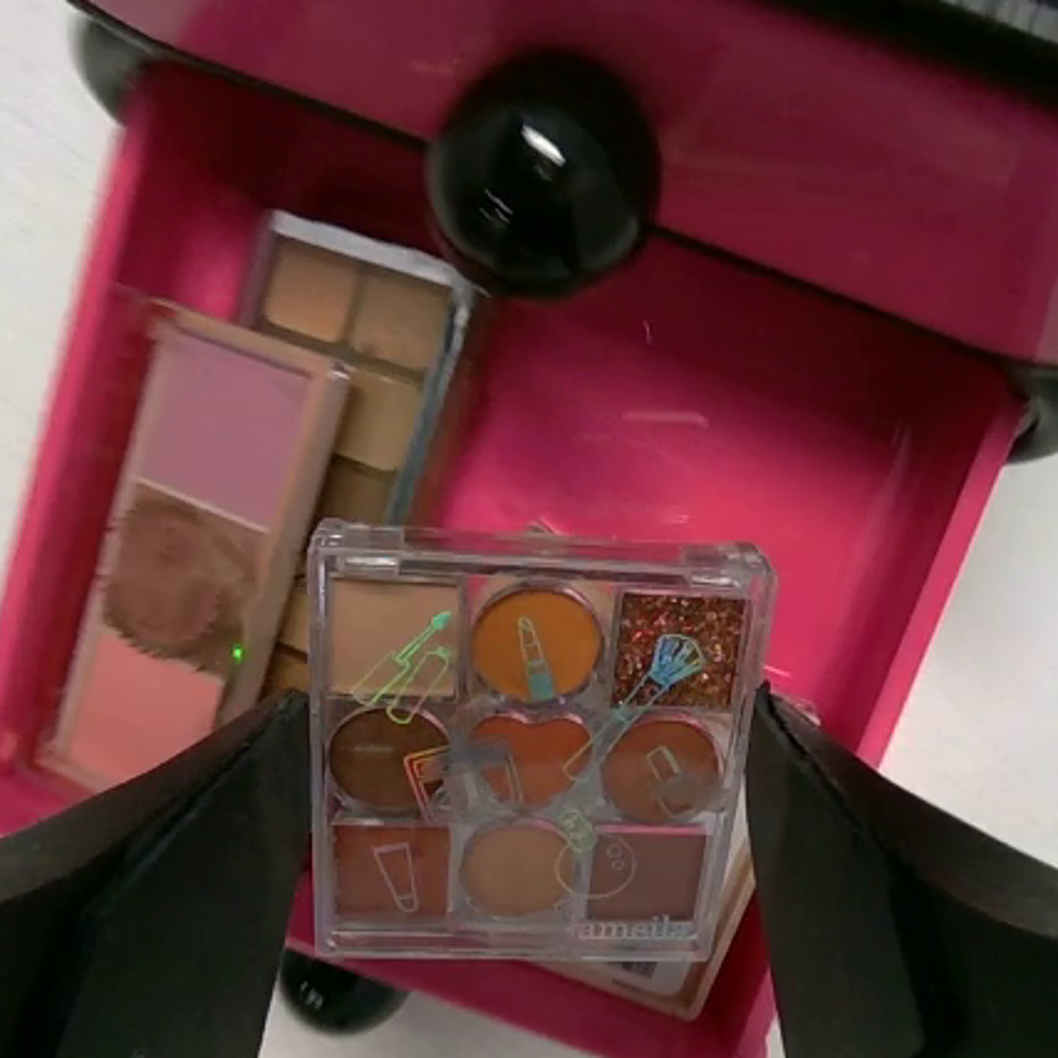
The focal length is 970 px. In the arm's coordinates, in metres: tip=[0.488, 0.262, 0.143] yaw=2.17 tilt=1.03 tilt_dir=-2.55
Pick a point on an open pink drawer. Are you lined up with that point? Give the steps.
Open pink drawer: at (870, 499)
Where the gripper would land if lowered straight down: (532, 717)
Gap right in the image ≈ 0.068 m
Gap up in the image ≈ 0.047 m
Image right, in the arm's axes = (cos(yaw), sin(yaw)) = (cos(2.17), sin(2.17)) = (-0.564, 0.826)
Image up, in the arm's axes = (-sin(yaw), cos(yaw)) = (-0.826, -0.564)
Move = gap right * image right + gap up * image up = 0.068 * (-0.564, 0.826) + 0.047 * (-0.826, -0.564) = (-0.077, 0.030) m
Goal = tip + move = (0.488, 0.262) + (-0.077, 0.030) = (0.411, 0.292) m
Length of the move = sqrt((-0.077)^2 + 0.030^2) = 0.083 m
Lined up (within 0.02 m)? 0.083 >= 0.02, so no
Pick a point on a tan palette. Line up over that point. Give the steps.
Tan palette: at (365, 310)
Where the gripper would land if lowered straight down: (532, 717)
Gap right in the image ≈ -0.035 m
Gap up in the image ≈ 0.080 m
Image right, in the arm's axes = (cos(yaw), sin(yaw)) = (cos(2.17), sin(2.17)) = (-0.564, 0.826)
Image up, in the arm's axes = (-sin(yaw), cos(yaw)) = (-0.826, -0.564)
Move = gap right * image right + gap up * image up = -0.035 * (-0.564, 0.826) + 0.080 * (-0.826, -0.564) = (-0.046, -0.074) m
Goal = tip + move = (0.488, 0.262) + (-0.046, -0.074) = (0.442, 0.188) m
Length of the move = sqrt((-0.046)^2 + (-0.074)^2) = 0.087 m
Lined up already (within 0.02 m)? 0.087 >= 0.02, so no
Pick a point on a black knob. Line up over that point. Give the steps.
Black knob: at (543, 169)
Where the gripper would land if lowered straight down: (532, 717)
Gap right in the image ≈ 0.001 m
Gap up in the image ≈ 0.062 m
Image right, in the arm's axes = (cos(yaw), sin(yaw)) = (cos(2.17), sin(2.17)) = (-0.564, 0.826)
Image up, in the arm's axes = (-sin(yaw), cos(yaw)) = (-0.826, -0.564)
Move = gap right * image right + gap up * image up = 0.001 * (-0.564, 0.826) + 0.062 * (-0.826, -0.564) = (-0.052, -0.034) m
Goal = tip + move = (0.488, 0.262) + (-0.052, -0.034) = (0.436, 0.228) m
Length of the move = sqrt((-0.052)^2 + (-0.034)^2) = 0.062 m
Lined up already (within 0.02 m)? 0.062 >= 0.02, so no
